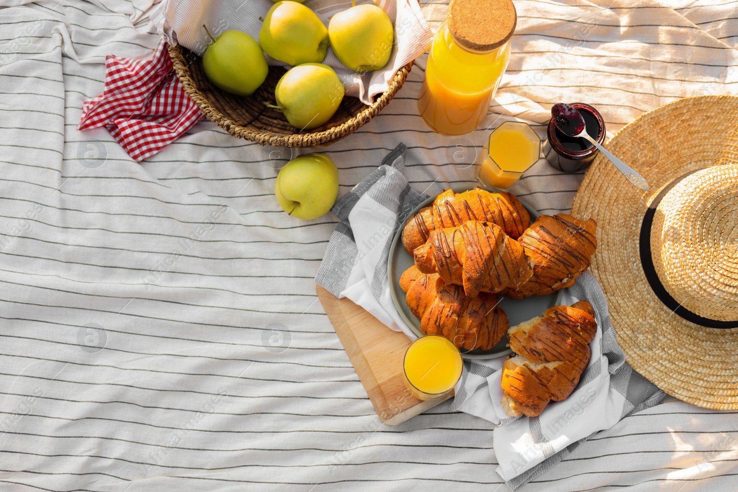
the gray ceramic plate physical width (cm): 20.3
